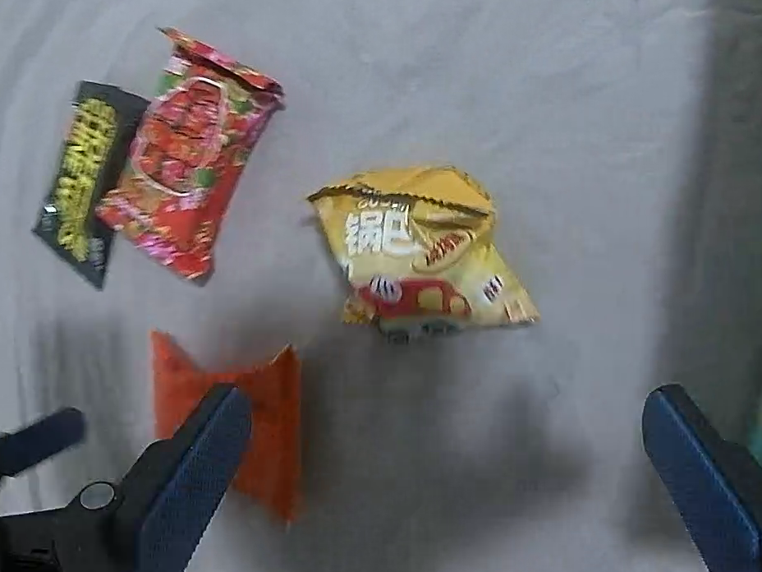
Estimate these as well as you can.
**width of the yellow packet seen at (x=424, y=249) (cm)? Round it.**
6

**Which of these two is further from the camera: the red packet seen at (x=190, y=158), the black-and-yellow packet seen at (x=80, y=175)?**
black-and-yellow packet

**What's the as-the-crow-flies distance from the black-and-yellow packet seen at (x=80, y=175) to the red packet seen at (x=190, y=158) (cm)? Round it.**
11

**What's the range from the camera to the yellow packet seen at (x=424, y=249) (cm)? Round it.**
19

